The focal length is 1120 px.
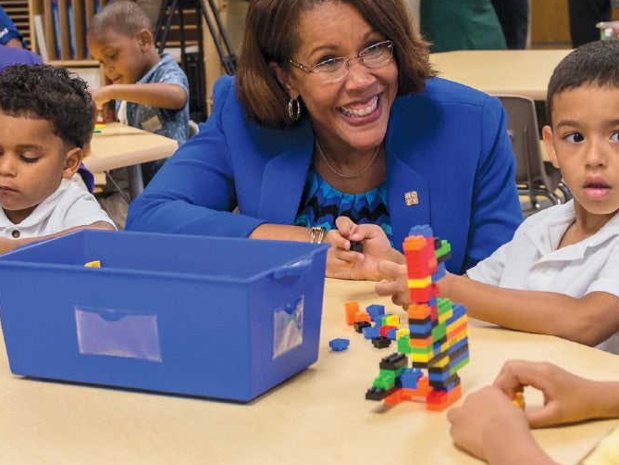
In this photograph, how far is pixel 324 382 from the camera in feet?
3.98

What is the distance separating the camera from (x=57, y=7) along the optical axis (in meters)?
7.34

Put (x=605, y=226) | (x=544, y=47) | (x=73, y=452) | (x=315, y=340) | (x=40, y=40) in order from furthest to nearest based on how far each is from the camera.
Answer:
1. (x=544, y=47)
2. (x=40, y=40)
3. (x=605, y=226)
4. (x=315, y=340)
5. (x=73, y=452)

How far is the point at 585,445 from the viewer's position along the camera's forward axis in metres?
1.02

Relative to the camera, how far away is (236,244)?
1.31 m

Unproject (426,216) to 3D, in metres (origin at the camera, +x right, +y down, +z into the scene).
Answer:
(0.19, -0.03, 1.85)

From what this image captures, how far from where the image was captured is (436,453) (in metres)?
1.01

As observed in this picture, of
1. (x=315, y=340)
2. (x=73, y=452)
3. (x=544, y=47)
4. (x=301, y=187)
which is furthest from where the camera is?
(x=544, y=47)

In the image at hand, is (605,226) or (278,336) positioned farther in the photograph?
(605,226)

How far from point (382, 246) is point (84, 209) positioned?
0.73m

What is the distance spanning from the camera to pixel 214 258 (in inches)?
52.9

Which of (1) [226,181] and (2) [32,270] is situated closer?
(2) [32,270]

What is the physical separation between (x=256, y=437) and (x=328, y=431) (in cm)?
7

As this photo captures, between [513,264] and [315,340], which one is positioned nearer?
[315,340]

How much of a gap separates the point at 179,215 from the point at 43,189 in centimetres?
36

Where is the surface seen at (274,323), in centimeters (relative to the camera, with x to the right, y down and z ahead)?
(-4, 9, 115)

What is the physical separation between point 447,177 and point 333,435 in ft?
2.85

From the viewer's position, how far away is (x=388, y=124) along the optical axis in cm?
188

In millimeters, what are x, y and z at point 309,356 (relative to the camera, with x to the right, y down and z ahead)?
(0, 138, 1245)

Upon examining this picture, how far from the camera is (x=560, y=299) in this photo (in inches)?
53.6

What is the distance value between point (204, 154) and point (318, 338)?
0.81 metres

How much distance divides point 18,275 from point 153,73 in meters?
2.55

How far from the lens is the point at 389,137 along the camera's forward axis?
187cm
